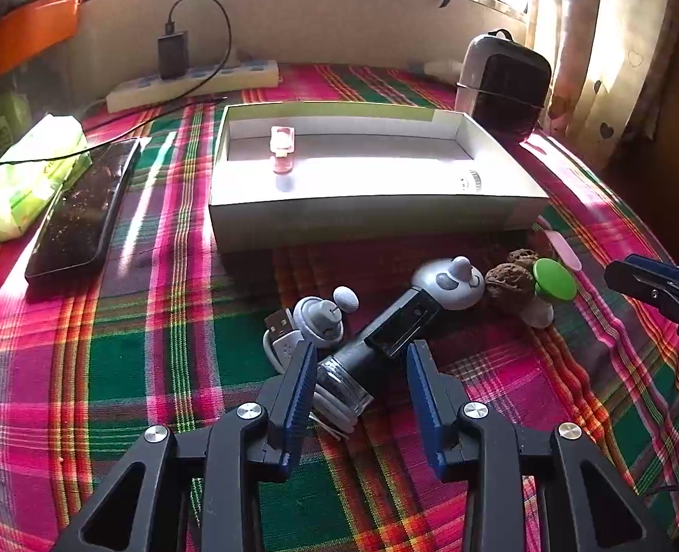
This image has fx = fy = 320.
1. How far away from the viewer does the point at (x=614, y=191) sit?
13.4 in
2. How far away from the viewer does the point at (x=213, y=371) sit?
5.4 in
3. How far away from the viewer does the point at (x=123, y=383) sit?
4.9 in
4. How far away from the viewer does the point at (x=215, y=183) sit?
6.5 in
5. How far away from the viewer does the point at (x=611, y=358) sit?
6.2 in
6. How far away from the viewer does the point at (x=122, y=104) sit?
12.7 in
